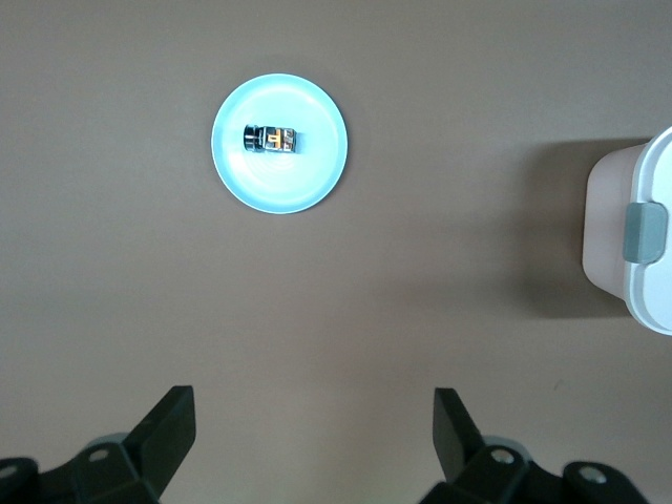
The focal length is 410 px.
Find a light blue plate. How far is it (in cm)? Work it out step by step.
Pixel: (310, 179)
Endpoints: (248, 205), (310, 82)
Apparent size = sqrt((310 - 248)^2 + (205 - 82)^2) = 138 px
Real size: about 18.6 cm
Depth = focal length * real size / apparent size = 410 * 18.6 / 138 = 55.3 cm
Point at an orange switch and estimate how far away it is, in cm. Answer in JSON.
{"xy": [271, 138], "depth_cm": 53.2}
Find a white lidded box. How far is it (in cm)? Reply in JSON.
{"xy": [641, 242], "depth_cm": 42.8}
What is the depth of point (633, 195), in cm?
43.1
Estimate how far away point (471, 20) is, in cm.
54.0
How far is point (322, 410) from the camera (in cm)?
63.4
